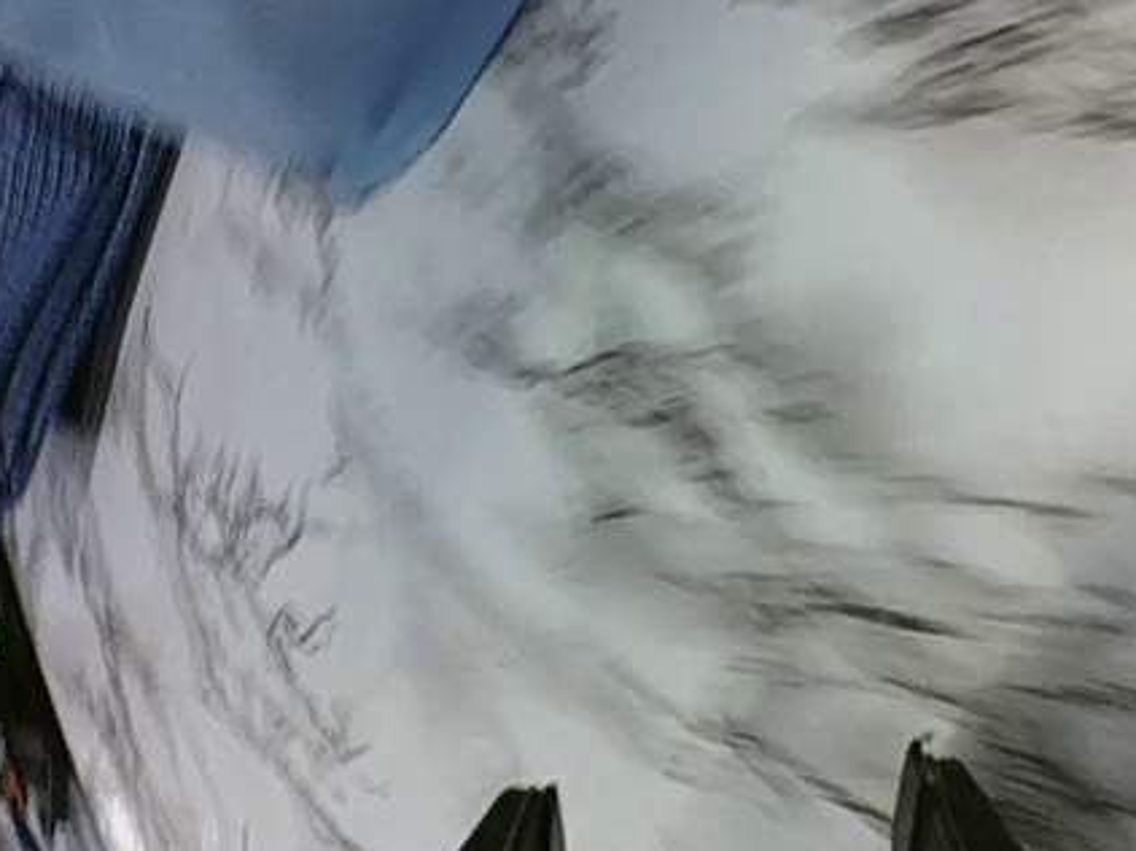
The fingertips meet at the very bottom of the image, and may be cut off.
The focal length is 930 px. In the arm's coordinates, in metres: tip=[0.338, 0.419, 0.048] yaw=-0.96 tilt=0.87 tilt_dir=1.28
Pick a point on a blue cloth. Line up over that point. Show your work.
Blue cloth: pixel (33, 179)
Spot straight below the gripper: (851, 763)
Gap right in the image ~ -0.285 m
Gap up in the image ~ 0.152 m
Image right, in the arm's axes = (cos(yaw), sin(yaw)) = (cos(-0.96), sin(-0.96)) = (0.574, -0.819)
Image up, in the arm's axes = (-sin(yaw), cos(yaw)) = (0.819, 0.574)
Move = gap right * image right + gap up * image up = -0.285 * (0.574, -0.819) + 0.152 * (0.819, 0.574) = (-0.039, 0.321) m
Goal = tip + move = (0.338, 0.419) + (-0.039, 0.321) = (0.299, 0.740) m
Length of the move = sqrt((-0.039)**2 + 0.321**2) = 0.323 m
Lined up to begin with (within 0.02 m)? 0.323 >= 0.02, so no
